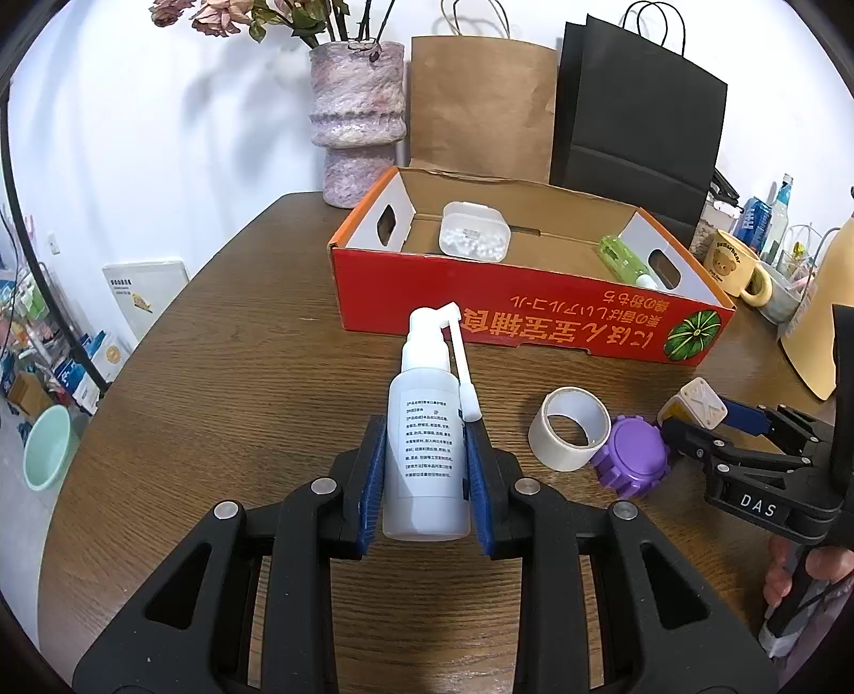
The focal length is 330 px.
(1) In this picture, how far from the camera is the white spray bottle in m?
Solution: 0.088 metres.
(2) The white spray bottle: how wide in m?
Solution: 0.025 metres.
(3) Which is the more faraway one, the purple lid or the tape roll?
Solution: The tape roll.
